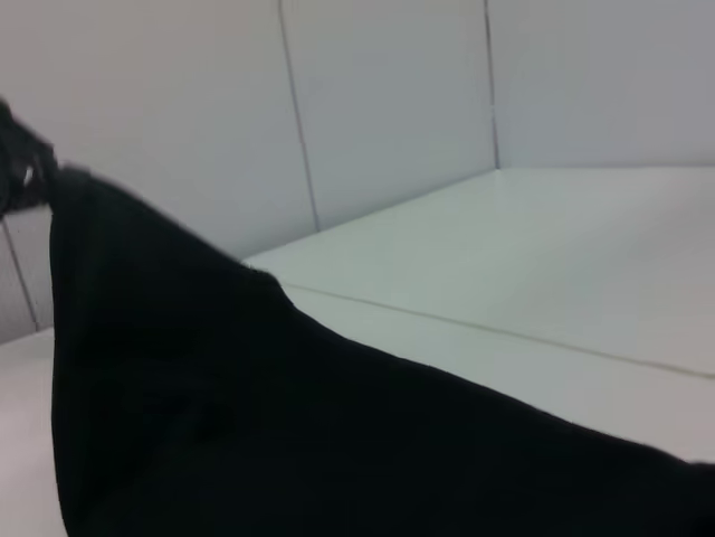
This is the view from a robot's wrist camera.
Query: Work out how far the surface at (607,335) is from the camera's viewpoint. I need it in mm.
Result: 492 mm
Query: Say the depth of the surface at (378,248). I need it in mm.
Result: 838 mm
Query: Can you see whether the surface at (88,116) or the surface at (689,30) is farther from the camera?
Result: the surface at (689,30)
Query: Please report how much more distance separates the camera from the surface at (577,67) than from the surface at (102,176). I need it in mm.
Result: 237 mm
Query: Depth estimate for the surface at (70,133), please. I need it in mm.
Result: 776 mm
